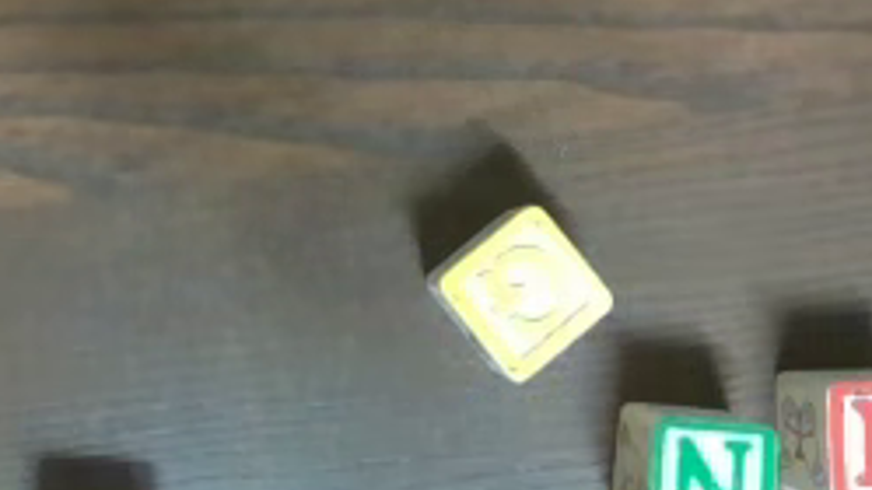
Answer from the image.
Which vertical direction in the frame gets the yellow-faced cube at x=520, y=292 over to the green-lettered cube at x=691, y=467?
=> down
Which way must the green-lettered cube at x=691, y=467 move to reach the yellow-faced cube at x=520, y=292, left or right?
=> left
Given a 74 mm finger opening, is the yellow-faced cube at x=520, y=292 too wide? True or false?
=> false
